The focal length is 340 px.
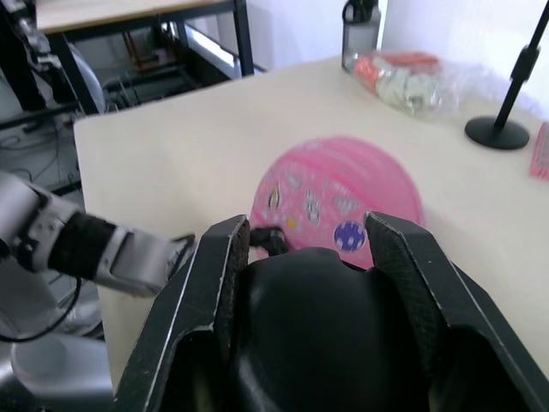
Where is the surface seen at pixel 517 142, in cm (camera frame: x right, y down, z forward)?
(41.2, -10.8, 56.6)

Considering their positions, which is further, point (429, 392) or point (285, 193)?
point (285, 193)

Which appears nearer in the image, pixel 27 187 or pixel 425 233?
pixel 425 233

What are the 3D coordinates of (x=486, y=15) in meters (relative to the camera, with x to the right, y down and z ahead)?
(0.437, -0.395, 0.687)

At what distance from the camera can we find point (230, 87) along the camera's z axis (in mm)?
823

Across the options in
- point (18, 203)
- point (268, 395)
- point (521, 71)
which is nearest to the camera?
point (268, 395)

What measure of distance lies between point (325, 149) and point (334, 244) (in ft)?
0.320

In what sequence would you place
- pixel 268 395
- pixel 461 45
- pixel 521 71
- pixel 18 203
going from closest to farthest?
pixel 268 395
pixel 18 203
pixel 521 71
pixel 461 45

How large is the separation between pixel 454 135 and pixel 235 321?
25.58 inches

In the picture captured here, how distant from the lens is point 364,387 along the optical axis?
6.0 centimetres

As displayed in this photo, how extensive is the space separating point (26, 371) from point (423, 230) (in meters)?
0.544

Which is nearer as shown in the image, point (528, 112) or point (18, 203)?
point (18, 203)

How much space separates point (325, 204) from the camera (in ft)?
0.965

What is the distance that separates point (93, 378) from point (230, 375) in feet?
1.669

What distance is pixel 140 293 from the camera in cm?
31.3

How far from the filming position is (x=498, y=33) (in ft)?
2.214

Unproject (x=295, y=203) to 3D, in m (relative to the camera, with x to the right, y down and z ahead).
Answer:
(0.017, -0.001, 0.304)

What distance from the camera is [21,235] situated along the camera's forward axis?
0.906 feet

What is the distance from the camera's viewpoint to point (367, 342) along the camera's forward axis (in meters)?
0.065

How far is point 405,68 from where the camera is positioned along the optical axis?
70.4cm

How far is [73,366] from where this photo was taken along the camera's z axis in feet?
1.484

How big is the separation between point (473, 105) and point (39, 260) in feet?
2.513

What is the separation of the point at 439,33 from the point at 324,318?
927 millimetres
